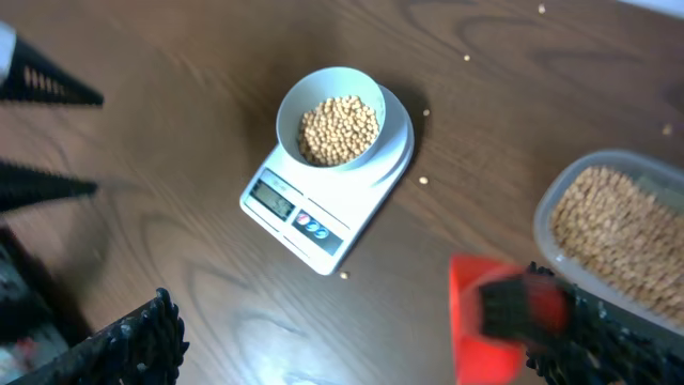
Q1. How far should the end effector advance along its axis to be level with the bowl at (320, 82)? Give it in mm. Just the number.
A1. 337

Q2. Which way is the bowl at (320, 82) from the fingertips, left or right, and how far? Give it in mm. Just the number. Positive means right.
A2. -23

